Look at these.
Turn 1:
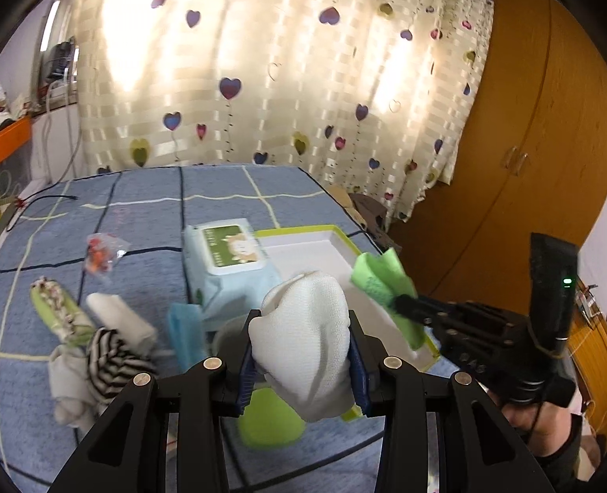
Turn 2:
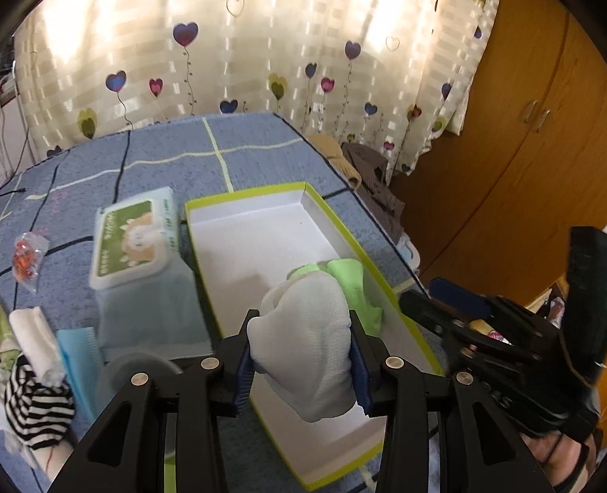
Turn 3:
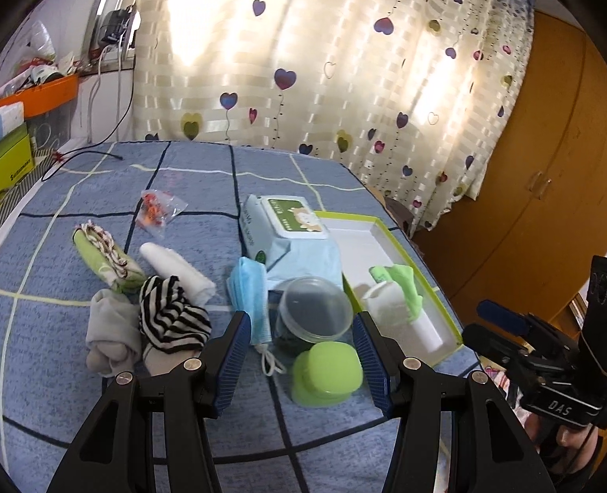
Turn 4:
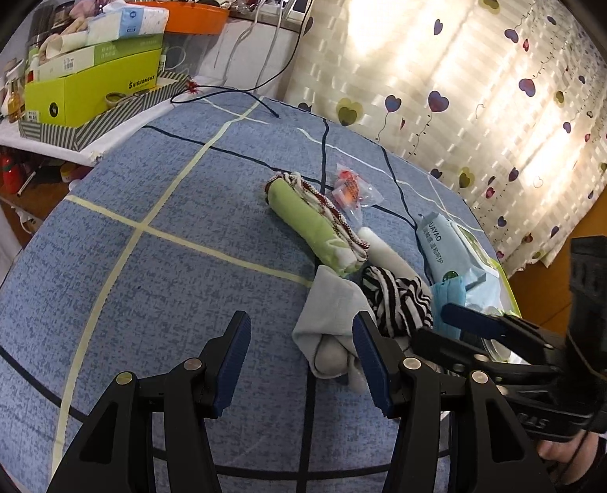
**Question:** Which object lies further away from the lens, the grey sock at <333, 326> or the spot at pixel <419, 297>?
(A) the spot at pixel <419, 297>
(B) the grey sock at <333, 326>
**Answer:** A

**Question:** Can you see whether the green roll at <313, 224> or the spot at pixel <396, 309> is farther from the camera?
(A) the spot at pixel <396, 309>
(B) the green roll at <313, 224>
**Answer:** B

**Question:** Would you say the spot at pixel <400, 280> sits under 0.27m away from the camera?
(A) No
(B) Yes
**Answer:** B

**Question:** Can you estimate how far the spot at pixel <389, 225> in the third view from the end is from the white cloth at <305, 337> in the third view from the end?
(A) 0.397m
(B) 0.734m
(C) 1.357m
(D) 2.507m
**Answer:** B

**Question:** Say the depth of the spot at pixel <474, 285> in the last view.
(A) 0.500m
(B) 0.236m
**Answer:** B

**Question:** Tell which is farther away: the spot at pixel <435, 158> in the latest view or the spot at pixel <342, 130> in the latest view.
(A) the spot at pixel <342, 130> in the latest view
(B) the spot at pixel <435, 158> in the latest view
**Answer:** B

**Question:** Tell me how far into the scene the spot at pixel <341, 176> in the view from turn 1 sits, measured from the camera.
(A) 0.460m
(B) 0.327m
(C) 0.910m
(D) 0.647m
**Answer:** C

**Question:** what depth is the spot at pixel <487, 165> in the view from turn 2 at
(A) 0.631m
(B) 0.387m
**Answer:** A

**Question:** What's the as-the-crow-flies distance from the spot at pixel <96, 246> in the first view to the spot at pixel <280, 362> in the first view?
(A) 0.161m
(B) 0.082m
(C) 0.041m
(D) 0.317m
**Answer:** D

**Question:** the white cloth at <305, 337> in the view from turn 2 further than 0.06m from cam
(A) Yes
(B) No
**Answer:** A

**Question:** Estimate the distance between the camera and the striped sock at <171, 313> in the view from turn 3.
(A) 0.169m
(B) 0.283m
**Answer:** A

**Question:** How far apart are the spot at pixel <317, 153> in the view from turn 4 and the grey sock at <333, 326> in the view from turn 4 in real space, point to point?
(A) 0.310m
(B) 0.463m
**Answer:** A

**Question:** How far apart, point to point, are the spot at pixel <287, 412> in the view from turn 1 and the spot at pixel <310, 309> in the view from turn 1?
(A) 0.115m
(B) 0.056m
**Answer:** A

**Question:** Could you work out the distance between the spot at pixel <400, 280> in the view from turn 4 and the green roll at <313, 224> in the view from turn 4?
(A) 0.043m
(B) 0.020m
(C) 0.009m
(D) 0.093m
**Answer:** D

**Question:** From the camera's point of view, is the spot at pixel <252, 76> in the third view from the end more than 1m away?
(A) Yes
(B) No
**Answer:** B

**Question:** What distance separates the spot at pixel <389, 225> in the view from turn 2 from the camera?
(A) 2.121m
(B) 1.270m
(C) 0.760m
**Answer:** C

